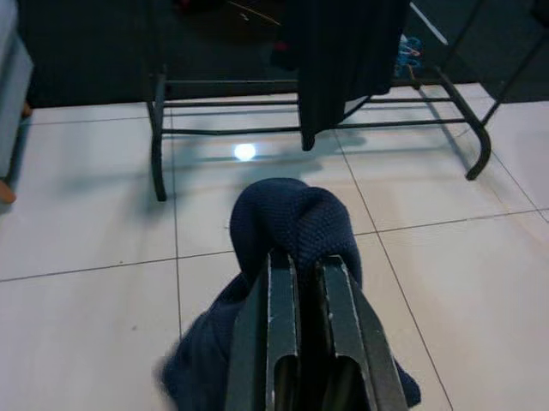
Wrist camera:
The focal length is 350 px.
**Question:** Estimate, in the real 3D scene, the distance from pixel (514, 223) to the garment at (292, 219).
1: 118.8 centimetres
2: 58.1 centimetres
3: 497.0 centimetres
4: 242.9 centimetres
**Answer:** 1

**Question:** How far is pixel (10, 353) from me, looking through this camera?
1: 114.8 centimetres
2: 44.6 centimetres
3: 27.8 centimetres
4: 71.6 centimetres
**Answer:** 4

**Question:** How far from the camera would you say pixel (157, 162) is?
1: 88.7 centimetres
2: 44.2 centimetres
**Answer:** 1

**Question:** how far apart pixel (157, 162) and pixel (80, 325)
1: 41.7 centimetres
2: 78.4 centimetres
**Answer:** 1

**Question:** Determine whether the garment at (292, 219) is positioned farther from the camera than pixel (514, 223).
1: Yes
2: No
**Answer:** 2

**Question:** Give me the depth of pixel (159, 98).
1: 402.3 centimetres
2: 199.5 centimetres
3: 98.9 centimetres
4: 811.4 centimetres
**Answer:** 3

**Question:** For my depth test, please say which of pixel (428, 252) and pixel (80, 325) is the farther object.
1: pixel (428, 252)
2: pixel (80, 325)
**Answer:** 1

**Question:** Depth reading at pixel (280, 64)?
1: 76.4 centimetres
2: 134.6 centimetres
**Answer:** 1

